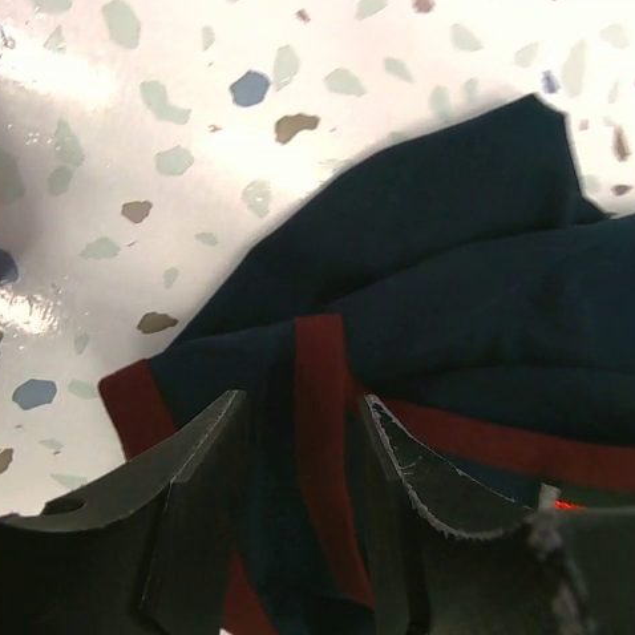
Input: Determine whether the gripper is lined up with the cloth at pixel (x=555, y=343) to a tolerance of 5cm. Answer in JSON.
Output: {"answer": false}
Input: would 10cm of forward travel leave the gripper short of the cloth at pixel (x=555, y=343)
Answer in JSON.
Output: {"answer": false}
